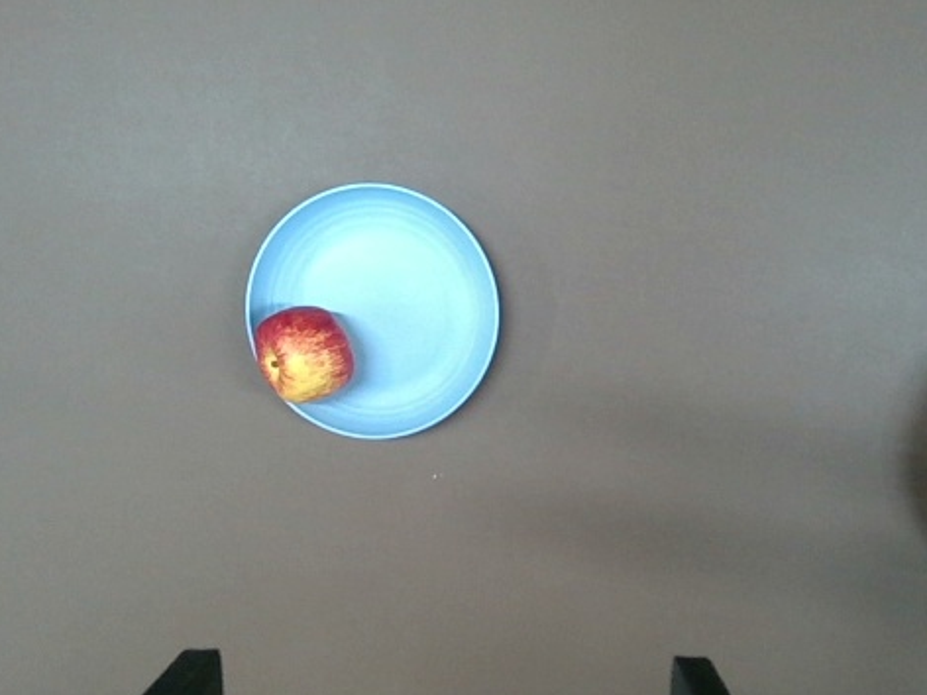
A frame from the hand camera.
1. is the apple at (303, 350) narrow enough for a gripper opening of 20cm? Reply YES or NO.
YES
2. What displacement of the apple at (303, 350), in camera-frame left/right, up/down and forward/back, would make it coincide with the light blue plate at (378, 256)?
4.8cm to the right, 7.8cm up, 4.2cm forward
